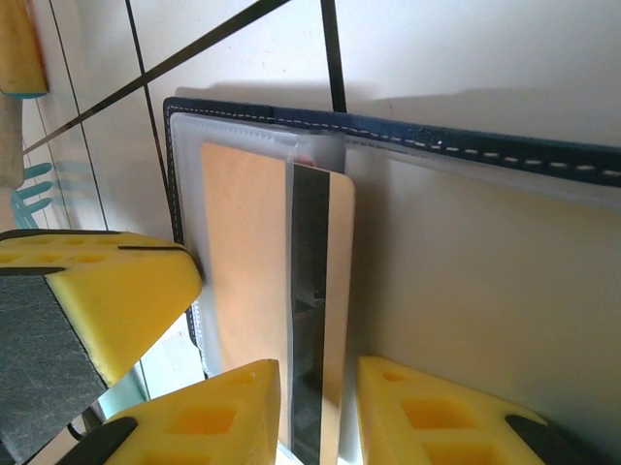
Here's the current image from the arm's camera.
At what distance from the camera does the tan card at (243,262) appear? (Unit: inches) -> 4.0 in
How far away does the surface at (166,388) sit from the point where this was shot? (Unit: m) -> 0.229 m
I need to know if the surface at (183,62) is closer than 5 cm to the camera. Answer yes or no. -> no
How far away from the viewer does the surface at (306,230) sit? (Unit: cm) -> 7.8 cm
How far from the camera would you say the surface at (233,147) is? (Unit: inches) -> 3.6 in
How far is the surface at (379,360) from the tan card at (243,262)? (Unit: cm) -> 4.3 cm
